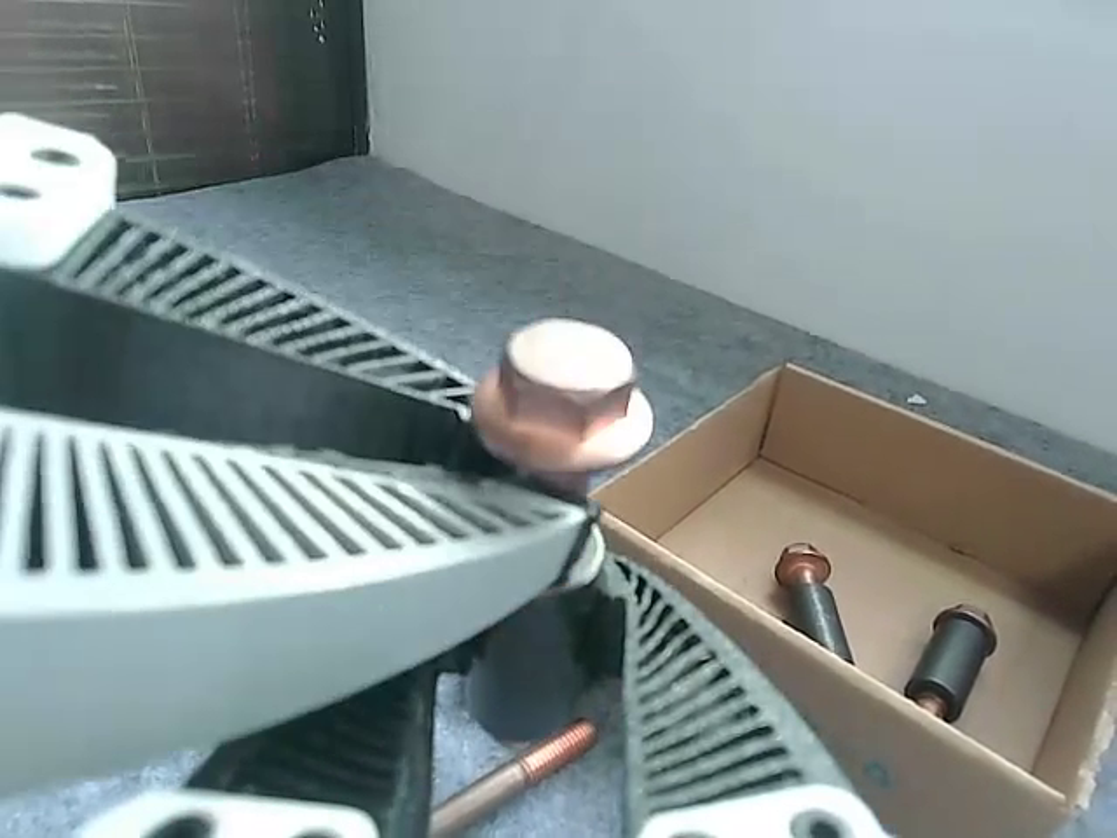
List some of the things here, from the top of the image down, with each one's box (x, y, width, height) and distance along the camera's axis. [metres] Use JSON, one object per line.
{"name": "cardboard box", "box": [595, 367, 522, 471], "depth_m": 0.341}
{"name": "copper threaded rod", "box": [915, 695, 33, 24], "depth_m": 0.252}
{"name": "copper threaded rod", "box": [429, 719, 168, 119], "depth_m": 0.213}

